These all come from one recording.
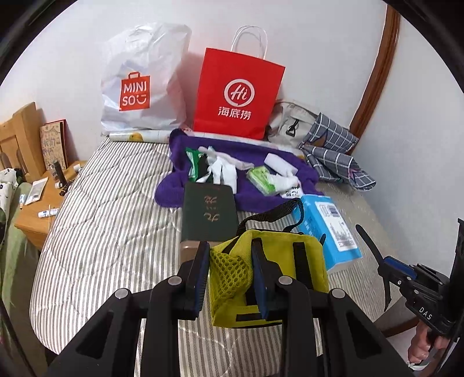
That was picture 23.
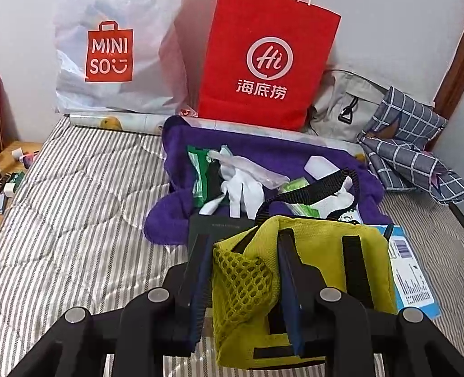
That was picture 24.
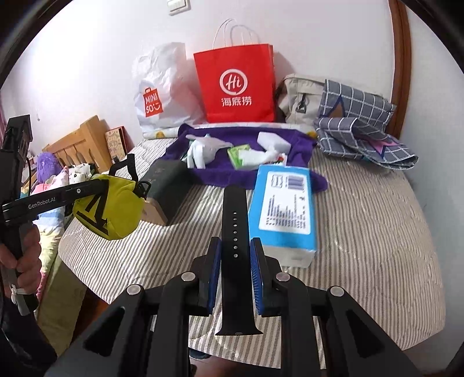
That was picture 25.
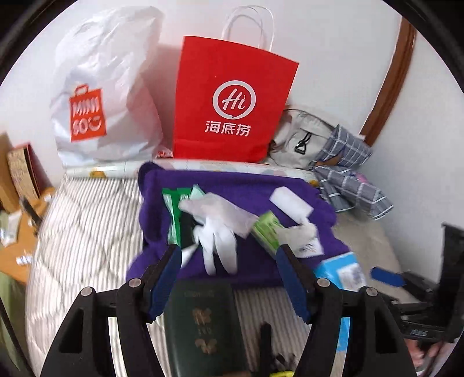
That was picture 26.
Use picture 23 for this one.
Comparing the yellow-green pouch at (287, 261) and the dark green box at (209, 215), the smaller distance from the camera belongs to the yellow-green pouch.
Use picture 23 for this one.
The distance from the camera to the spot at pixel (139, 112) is 15 in.
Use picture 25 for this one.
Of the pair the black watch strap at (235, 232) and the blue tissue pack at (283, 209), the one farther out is the blue tissue pack.
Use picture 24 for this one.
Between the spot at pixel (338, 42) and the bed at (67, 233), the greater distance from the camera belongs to the spot at pixel (338, 42).
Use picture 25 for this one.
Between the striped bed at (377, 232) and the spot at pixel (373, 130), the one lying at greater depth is the spot at pixel (373, 130).
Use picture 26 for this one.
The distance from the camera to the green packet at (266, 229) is 11 in.
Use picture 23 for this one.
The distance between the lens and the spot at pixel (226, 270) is 4 in.
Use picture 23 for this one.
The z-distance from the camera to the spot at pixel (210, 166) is 14 in.
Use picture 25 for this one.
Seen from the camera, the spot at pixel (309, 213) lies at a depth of 9 in.
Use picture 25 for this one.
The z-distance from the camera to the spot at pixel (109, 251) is 11 in.
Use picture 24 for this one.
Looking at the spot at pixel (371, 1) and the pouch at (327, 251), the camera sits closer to the pouch at (327, 251).
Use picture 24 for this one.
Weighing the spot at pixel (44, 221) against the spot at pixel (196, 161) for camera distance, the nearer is the spot at pixel (44, 221).
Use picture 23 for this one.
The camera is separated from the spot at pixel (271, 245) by 5 in.
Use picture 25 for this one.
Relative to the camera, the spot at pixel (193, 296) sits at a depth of 3 in.
